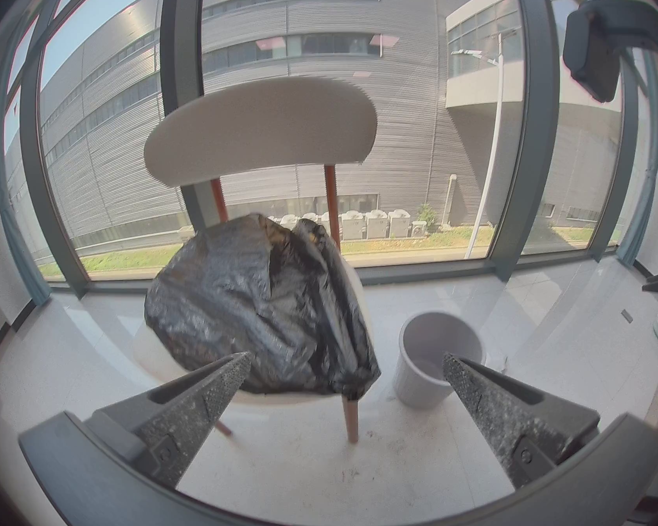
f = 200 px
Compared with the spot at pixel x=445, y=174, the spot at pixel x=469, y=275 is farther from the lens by 194 mm.
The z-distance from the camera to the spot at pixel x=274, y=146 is 340 mm.
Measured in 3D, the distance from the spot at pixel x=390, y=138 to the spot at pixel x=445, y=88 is 330 mm.
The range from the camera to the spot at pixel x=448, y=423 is 450 mm.
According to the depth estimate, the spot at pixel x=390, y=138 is 719 mm from the camera.
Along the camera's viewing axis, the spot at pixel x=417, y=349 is 586 mm out.
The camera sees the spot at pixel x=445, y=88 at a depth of 584 mm.
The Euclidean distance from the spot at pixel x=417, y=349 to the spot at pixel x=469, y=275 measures 679 mm.
